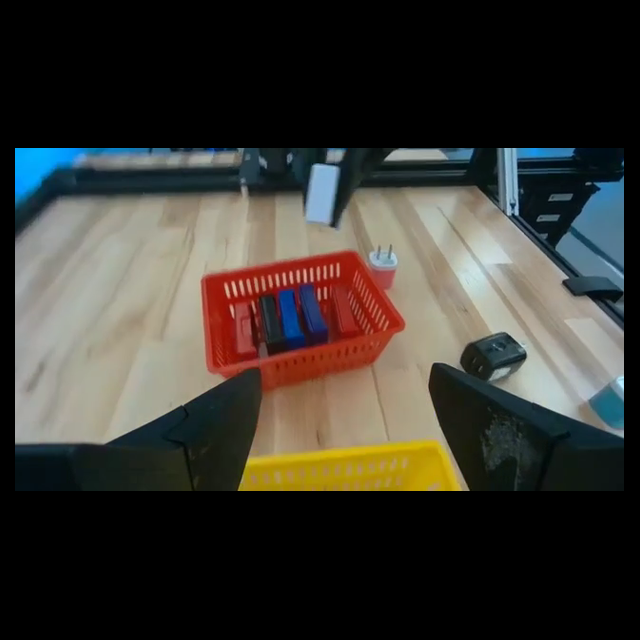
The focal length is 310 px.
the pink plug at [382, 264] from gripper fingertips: 254 millimetres
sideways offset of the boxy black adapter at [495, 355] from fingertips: 134 millimetres to the right
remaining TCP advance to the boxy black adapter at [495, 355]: 135 millimetres
